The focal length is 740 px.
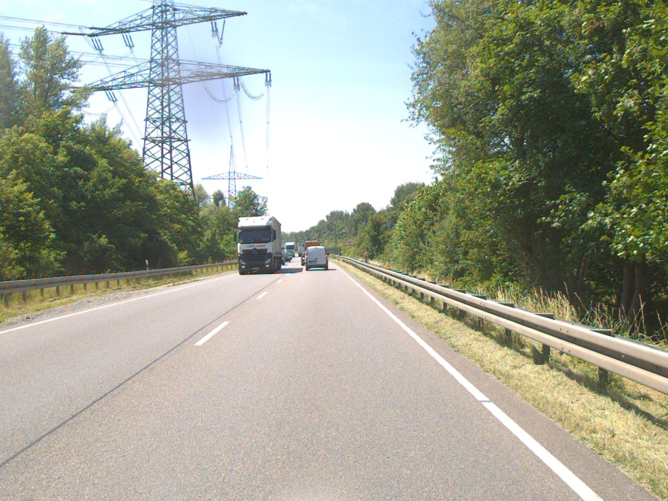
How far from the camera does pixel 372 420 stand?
6785 millimetres

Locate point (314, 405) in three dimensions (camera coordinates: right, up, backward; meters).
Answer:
(-0.20, -1.49, -7.46)

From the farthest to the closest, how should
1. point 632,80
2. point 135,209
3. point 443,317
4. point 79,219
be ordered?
point 135,209
point 79,219
point 443,317
point 632,80

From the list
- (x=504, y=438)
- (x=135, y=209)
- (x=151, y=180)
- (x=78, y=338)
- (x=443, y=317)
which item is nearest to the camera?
(x=504, y=438)

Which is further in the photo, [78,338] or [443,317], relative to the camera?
[443,317]

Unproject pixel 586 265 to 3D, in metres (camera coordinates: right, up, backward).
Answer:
(8.58, -0.49, -25.11)

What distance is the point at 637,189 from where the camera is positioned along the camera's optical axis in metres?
13.5

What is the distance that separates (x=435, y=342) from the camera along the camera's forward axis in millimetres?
12578

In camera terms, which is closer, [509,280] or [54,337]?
[54,337]

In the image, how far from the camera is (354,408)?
24.0ft

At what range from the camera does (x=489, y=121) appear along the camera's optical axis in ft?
65.4

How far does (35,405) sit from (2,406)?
0.32 metres

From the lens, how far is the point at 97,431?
6.22m

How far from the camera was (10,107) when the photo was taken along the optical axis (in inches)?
2030

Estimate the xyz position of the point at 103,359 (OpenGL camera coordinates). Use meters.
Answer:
(-3.22, -1.45, -10.35)

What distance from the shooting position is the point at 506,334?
11819mm

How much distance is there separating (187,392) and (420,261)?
1281 inches

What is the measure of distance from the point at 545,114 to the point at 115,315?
11.1 m

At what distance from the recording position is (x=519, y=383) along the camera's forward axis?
27.6 feet

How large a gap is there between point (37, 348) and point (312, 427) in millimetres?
6759

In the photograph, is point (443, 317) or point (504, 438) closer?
point (504, 438)

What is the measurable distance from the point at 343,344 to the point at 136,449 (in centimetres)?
658

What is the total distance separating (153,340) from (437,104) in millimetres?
16147
